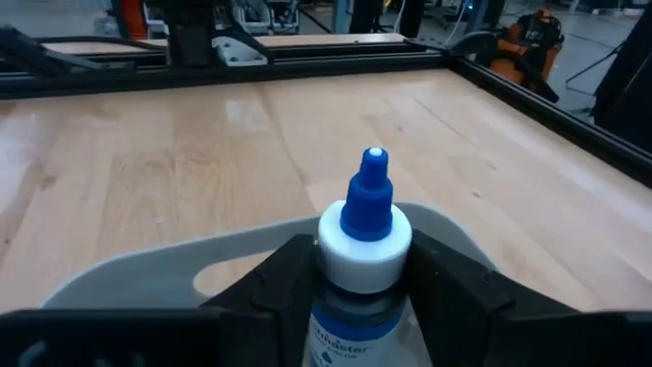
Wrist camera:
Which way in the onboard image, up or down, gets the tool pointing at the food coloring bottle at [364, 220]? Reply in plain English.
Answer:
Move the hand up.
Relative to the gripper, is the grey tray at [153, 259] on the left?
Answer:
Yes
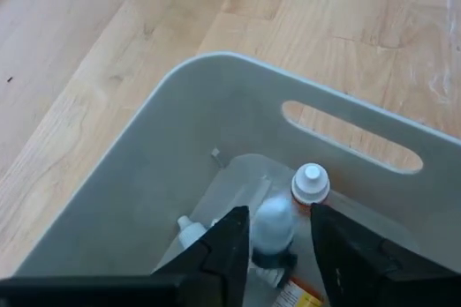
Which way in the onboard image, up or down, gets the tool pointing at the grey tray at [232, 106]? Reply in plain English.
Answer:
Move the hand up.
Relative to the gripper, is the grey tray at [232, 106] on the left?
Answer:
Yes
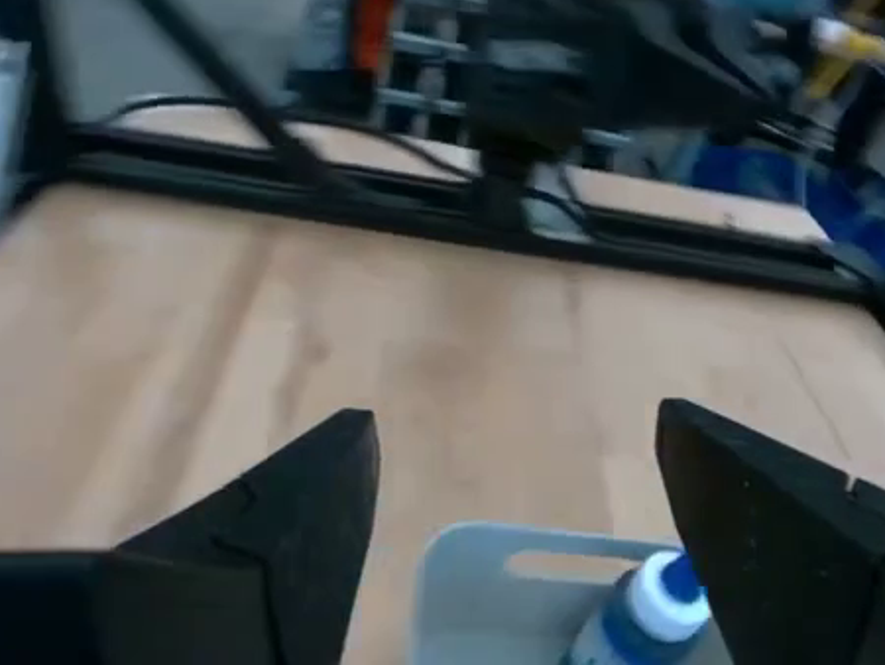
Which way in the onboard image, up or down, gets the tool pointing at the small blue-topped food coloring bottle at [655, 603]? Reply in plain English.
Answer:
Move the hand down.
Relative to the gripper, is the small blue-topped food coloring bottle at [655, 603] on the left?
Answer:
No
